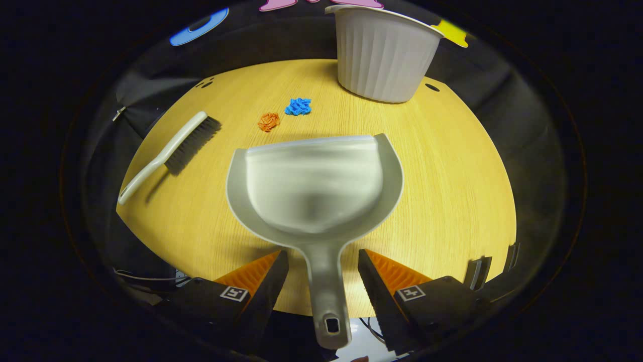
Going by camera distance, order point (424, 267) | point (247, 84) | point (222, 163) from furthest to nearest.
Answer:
point (247, 84)
point (222, 163)
point (424, 267)

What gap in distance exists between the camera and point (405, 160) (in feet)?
0.733

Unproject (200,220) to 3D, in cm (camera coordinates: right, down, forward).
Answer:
(-18.0, 5.9, 18.3)

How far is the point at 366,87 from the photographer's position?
248mm

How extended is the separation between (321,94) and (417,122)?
212 millimetres

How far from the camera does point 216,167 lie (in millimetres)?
228

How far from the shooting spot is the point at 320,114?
0.267m

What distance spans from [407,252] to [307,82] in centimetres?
44.6

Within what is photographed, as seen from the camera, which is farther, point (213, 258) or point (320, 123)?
point (320, 123)

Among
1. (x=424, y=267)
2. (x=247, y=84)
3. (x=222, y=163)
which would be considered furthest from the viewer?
(x=247, y=84)

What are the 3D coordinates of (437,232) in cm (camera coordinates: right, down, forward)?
(16.5, 7.7, 17.8)

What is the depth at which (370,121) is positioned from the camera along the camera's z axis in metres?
0.259

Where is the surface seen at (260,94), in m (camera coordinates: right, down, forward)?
(-0.150, -0.252, 0.314)

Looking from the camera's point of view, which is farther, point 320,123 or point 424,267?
point 320,123

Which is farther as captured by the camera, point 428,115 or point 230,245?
point 428,115

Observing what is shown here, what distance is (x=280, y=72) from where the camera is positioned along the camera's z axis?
0.377 meters

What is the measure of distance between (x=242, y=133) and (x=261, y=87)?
20.4cm

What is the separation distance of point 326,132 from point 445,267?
1.008 ft

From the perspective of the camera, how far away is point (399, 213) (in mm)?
193

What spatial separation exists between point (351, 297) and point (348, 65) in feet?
1.379

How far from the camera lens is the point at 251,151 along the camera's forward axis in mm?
207

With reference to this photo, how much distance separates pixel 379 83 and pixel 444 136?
17.9 centimetres

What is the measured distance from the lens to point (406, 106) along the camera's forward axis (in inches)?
11.13
